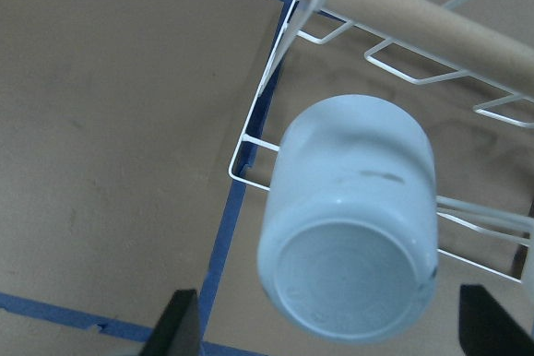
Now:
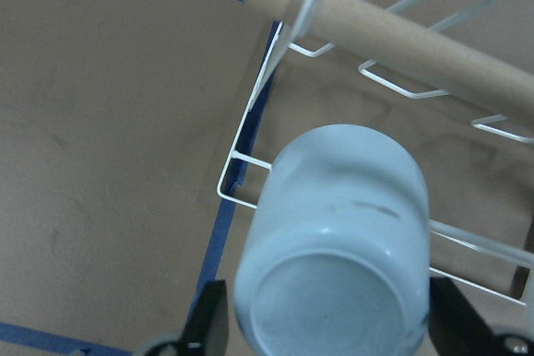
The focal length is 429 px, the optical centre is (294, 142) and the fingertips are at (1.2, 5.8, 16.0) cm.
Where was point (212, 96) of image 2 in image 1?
[223, 82]
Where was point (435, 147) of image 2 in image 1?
[438, 131]
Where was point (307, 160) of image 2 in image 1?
[320, 130]
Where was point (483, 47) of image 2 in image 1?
[485, 23]
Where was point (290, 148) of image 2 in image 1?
[302, 119]
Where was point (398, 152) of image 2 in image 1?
[407, 121]
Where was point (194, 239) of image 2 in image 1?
[206, 219]
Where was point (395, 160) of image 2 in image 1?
[404, 128]
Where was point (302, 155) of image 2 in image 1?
[314, 124]
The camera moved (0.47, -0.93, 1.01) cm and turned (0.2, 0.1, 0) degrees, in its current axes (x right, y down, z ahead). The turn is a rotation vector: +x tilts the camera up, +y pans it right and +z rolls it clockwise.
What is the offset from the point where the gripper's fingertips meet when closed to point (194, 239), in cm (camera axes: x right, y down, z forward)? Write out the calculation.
Match in image 1: (206, 219)
Lens distortion: small
Without the rotation = (206, 219) rotated by (-0.2, -0.1, 0) degrees = (205, 221)
Parallax in y = 221 - 239 = -18 px
Pixels from centre = 221 - 142 = 79 px
Depth = (focal length · move down - pixels from centre · move ahead) / parallax = (429 · (-0.93) - 79 · 1.01) / (-18) = (-398.97 - 79.79) / (-18) = -478.76 / (-18) = 26.6 cm
Right of the camera = (x - centre x) · depth / focal length = (194 - 294) · 26.6 / 429 = -6.2 cm
Down from the camera = (y - centre y) · depth / focal length = (239 - 142) · 26.6 / 429 = 6.0 cm
Offset = (right, down, depth) - fingertips = (-6.2, 6.0, 26.6) - (1.2, 5.8, 16.0) = (-7.4, 0.2, 10.6) cm
Between the fingers? no
